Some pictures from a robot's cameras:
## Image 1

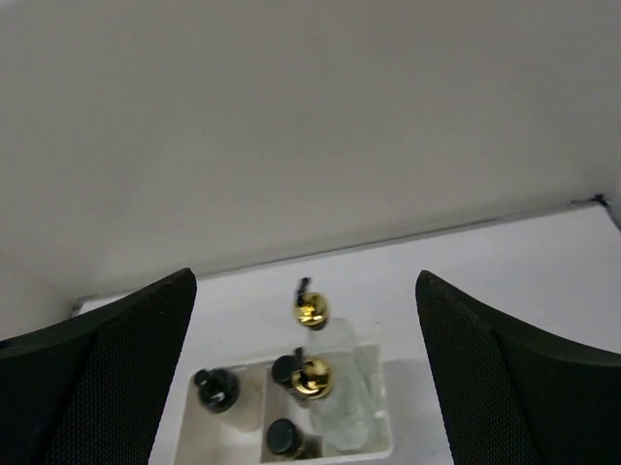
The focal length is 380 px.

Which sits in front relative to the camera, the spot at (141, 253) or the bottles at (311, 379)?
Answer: Pretty sure it's the bottles at (311, 379).
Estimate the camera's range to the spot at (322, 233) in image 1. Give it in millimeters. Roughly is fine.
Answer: Depth: 745 mm.
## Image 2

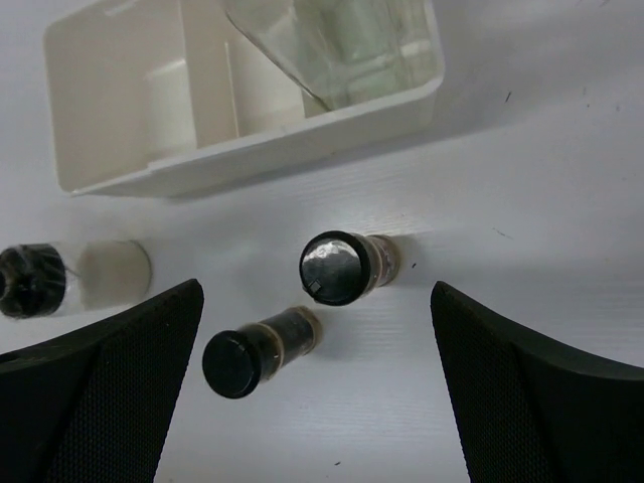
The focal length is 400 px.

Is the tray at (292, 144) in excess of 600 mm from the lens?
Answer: No
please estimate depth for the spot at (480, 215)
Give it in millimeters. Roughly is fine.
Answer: Around 284 mm.
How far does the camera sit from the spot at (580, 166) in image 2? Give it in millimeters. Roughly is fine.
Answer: Close to 262 mm.
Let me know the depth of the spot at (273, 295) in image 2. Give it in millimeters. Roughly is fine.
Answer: Roughly 343 mm.
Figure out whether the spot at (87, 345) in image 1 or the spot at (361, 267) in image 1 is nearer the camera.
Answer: The spot at (87, 345) in image 1 is closest.
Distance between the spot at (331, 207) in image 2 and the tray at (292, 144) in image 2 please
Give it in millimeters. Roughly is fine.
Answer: The distance is about 76 mm.
